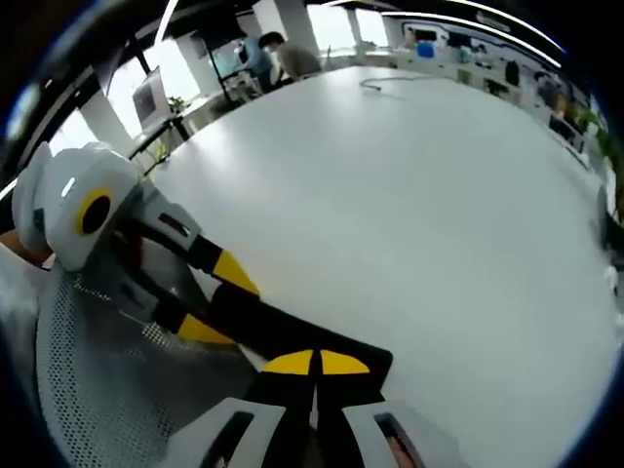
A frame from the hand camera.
Pick the nearer of the point at (219, 288) and the point at (178, 212). Answer: point at (178, 212)
Please give distance of the point at (178, 212) from the point at (317, 325). Answer in cm. Digits only. Answer: 13.6
Which has more distance from the camera: the point at (425, 207) or the point at (183, 238)? Answer: point at (425, 207)
Say which is nearer to the lens: the point at (261, 205) or the point at (198, 195). Answer: point at (261, 205)
How far away from the viewer does the point at (317, 325) sit in cm? Digits only. Answer: 14.7
